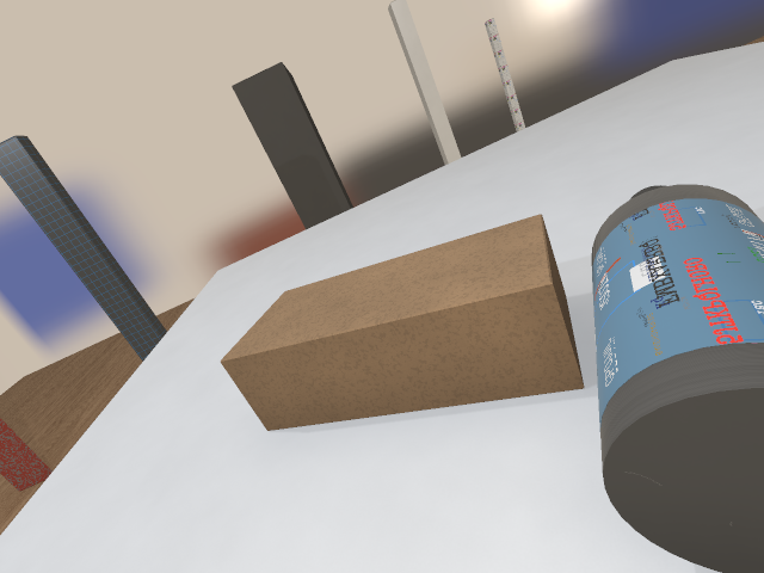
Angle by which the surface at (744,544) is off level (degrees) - 90°
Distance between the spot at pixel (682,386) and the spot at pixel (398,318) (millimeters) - 124 millimeters
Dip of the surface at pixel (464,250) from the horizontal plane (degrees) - 0°
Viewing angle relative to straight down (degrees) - 69°
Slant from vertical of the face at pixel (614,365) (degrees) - 39°
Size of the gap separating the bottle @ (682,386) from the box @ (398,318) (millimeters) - 11 millimeters
